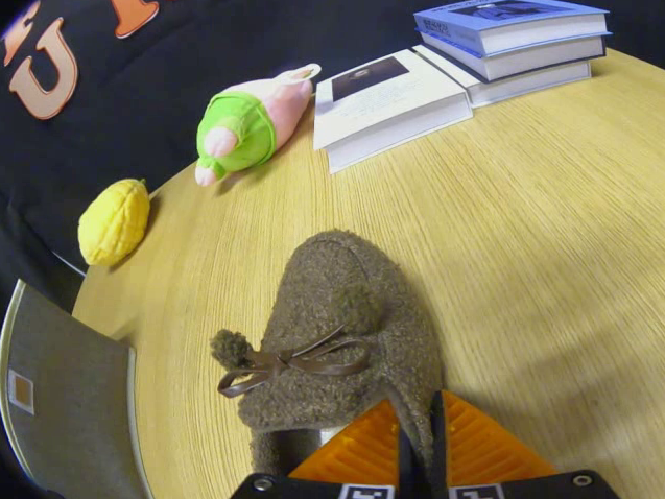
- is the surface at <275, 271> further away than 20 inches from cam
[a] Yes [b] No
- b
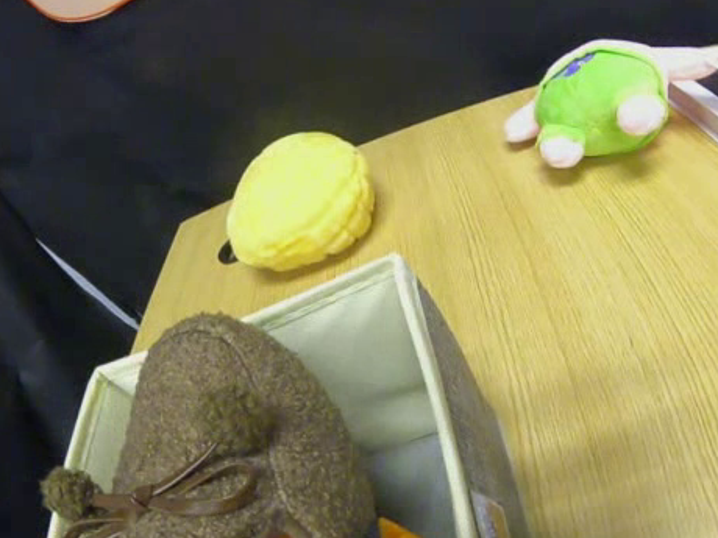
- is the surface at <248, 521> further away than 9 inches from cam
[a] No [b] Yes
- a
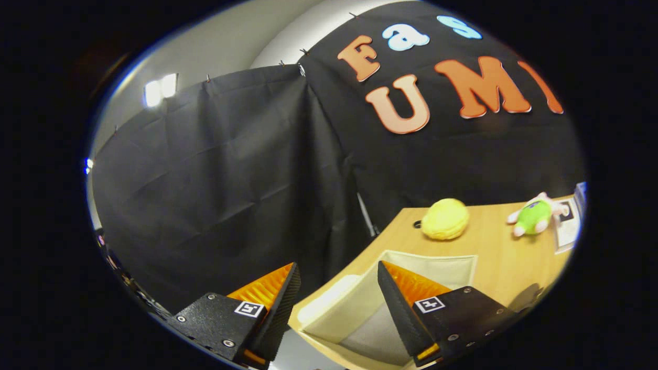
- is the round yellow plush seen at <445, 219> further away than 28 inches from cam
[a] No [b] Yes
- a
